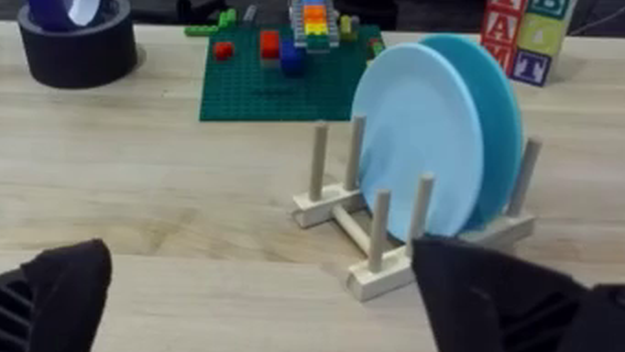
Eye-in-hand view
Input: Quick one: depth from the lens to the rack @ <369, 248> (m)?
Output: The depth is 0.400 meters.
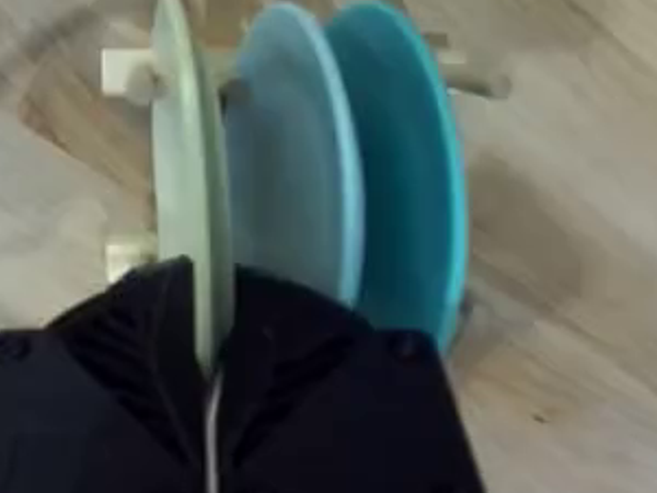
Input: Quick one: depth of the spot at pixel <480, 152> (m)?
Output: The depth is 0.313 meters.
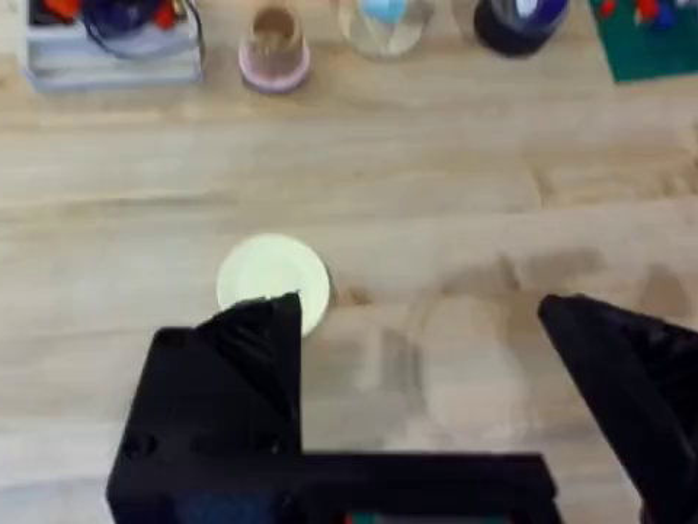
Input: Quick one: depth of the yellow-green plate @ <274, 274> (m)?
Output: The depth is 0.546 meters.
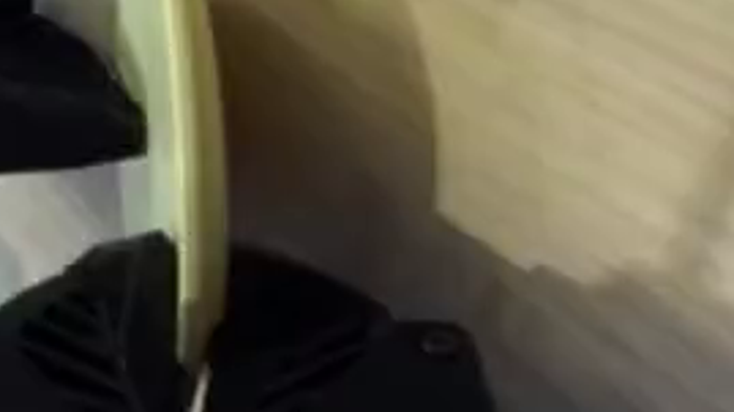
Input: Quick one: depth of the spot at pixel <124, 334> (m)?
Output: The depth is 0.150 meters.
